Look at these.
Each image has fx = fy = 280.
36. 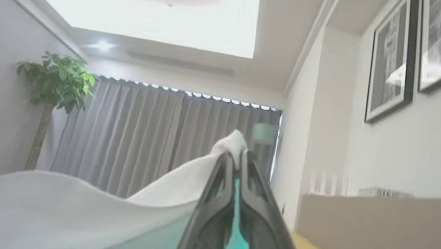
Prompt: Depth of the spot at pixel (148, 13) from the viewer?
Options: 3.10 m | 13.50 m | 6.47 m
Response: 3.10 m

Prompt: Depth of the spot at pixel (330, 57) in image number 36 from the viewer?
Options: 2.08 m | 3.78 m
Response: 2.08 m

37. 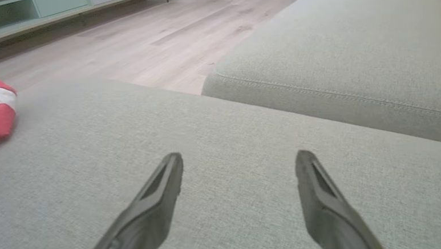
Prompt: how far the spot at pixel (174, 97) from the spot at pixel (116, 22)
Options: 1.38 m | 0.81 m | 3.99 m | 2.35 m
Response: 2.35 m

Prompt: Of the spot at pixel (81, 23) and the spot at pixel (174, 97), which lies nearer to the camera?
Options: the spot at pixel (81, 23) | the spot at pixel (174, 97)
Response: the spot at pixel (174, 97)

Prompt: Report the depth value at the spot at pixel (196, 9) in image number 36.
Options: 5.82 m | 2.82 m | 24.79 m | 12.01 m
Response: 2.82 m

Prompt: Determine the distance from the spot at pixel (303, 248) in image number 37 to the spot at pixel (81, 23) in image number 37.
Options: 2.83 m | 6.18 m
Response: 2.83 m

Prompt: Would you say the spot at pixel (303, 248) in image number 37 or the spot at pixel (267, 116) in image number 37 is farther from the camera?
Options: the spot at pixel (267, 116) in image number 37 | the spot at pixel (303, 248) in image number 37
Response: the spot at pixel (267, 116) in image number 37

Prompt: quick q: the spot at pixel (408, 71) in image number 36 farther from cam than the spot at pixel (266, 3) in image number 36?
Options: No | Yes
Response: No

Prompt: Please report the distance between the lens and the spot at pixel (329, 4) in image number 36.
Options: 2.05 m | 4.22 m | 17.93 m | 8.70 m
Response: 2.05 m

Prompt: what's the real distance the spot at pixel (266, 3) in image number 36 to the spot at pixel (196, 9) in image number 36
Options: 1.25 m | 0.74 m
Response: 0.74 m

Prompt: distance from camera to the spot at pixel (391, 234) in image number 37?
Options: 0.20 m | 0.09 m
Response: 0.20 m

